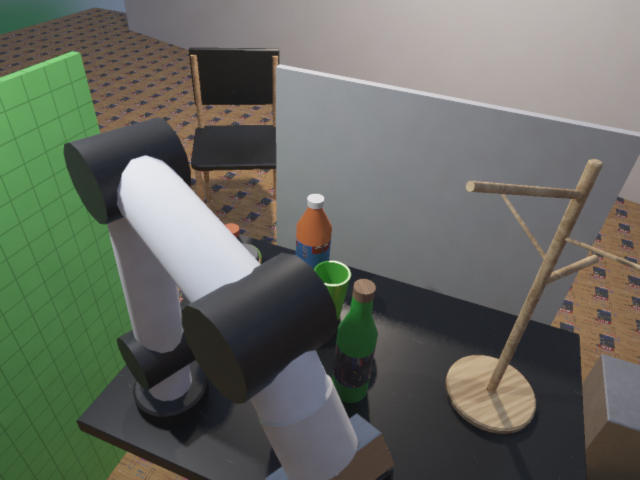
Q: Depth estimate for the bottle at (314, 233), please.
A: Maybe 0.874 metres.
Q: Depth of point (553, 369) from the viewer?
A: I'd say 0.852 metres.
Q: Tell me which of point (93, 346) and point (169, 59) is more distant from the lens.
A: Point (169, 59), by depth.
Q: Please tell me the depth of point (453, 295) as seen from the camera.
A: The depth is 1.260 metres.
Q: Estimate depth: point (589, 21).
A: Maybe 2.692 metres.
